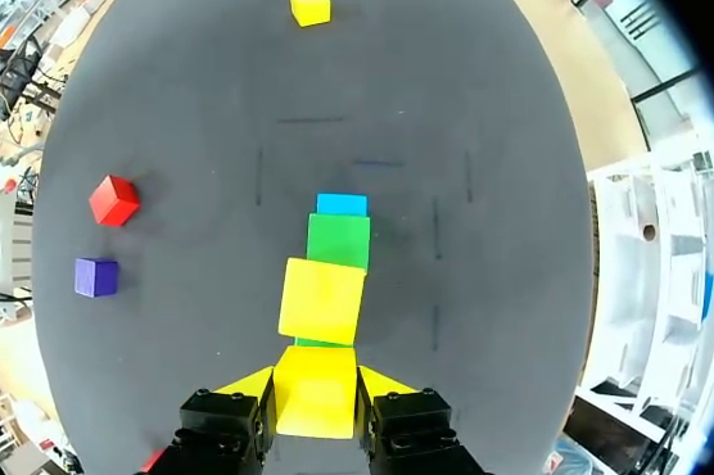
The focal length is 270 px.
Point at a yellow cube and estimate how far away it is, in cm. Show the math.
Location: (321, 293)
Edges: (283, 295), (359, 308)
Size in pixels = sqrt((359 - 283)^2 + (308 - 295)^2) = 77 px
Real size ≈ 2.9 cm
Depth = focal length * real size / size in pixels = 270 * 2.9 / 77 = 10.2 cm
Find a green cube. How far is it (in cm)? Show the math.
Location: (338, 236)
Edges: (309, 239), (369, 243)
Size in pixels = sqrt((369 - 309)^2 + (243 - 239)^2) = 60 px
Real size ≈ 2.9 cm
Depth = focal length * real size / size in pixels = 270 * 2.9 / 60 = 13.1 cm
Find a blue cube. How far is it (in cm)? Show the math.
Location: (352, 204)
Edges: (317, 203), (366, 205)
Size in pixels = sqrt((366 - 317)^2 + (205 - 203)^2) = 49 px
Real size ≈ 2.9 cm
Depth = focal length * real size / size in pixels = 270 * 2.9 / 49 = 16.0 cm
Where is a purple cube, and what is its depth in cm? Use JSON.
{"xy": [95, 275], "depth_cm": 16.1}
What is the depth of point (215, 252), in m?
0.189
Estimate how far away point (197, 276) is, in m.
0.190
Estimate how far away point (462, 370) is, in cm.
19.3
